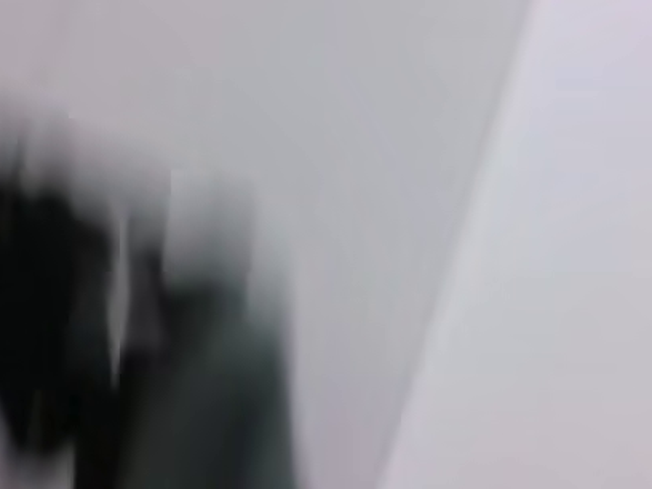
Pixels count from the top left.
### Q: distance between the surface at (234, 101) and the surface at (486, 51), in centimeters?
28

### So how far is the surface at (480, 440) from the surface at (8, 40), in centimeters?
47

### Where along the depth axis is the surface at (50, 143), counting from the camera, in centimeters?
72

